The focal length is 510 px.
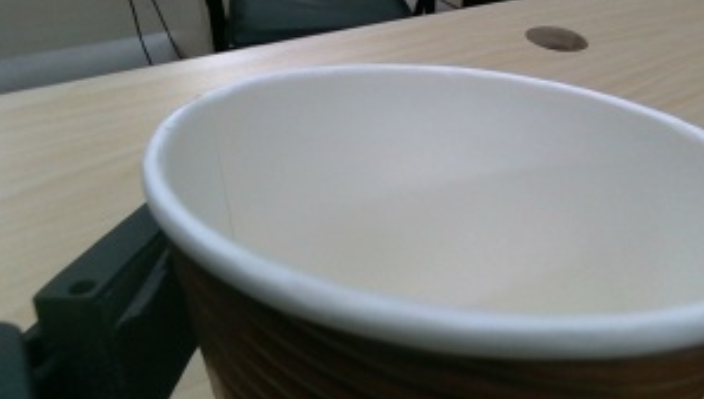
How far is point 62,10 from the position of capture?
1272mm

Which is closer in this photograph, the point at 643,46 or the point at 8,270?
the point at 8,270

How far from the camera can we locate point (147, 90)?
1.037 feet

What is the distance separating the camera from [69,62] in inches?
52.33

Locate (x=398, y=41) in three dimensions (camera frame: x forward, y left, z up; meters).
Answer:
(0.380, -0.035, 0.119)

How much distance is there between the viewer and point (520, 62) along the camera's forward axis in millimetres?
356

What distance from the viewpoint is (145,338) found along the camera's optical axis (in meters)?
0.071

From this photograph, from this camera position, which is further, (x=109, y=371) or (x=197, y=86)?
(x=197, y=86)

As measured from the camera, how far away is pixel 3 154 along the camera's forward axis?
0.266m

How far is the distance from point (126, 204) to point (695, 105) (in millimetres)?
339

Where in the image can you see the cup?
(468, 244)

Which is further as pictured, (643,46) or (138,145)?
(643,46)

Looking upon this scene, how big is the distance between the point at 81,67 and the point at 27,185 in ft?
4.083

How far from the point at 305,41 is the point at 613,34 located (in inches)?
9.95

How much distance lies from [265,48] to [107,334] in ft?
1.069

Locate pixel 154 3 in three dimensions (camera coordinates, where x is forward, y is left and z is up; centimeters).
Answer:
(134.0, 50.8, 50.9)

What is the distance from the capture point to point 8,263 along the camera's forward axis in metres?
0.211

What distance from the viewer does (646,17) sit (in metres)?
0.434
